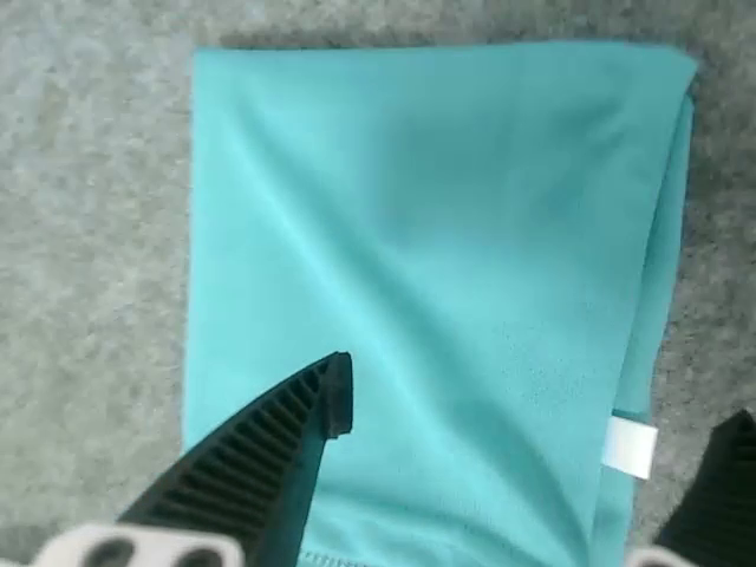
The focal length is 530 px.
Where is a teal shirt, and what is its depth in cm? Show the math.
Pixel: (449, 236)
Edge pixels: (189, 296), (668, 311)
Span in pixels = √((668 - 189)² + (311 - 296)²) = 479 px
Physical span ≈ 16.4 cm
Depth = focal length · physical span / span in pixels = 530 · 16.4 / 479 = 18.1 cm
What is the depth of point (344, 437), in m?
0.19
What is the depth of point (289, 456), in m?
0.10
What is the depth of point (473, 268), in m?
0.17
